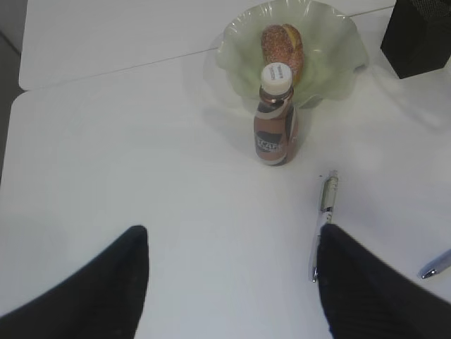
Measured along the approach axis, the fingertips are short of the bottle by 11 inches.
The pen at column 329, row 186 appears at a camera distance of 18 inches.
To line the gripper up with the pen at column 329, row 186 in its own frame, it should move 5 inches to the right and 5 inches down.
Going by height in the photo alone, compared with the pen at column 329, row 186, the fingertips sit lower.
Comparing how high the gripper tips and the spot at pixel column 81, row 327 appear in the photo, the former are higher.
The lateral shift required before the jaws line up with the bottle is 2 inches to the right.
